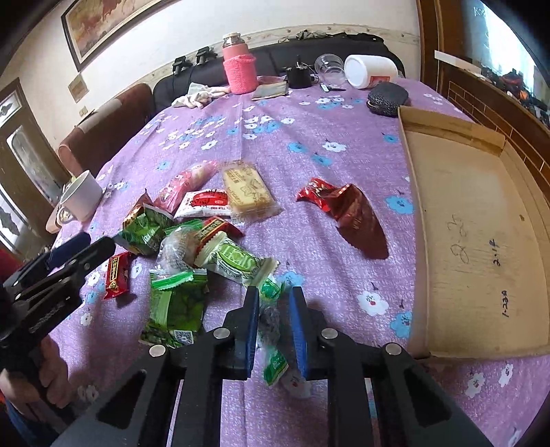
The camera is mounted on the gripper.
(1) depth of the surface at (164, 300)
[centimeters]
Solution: 12.4cm
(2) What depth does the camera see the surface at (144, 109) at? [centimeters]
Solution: 124.5cm
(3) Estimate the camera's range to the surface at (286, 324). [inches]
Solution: 5.1in
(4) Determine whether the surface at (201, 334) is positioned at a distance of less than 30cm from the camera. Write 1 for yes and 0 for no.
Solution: 1
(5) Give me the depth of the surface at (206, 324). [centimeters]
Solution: 14.0cm
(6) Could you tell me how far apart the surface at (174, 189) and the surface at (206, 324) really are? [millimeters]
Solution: 158mm
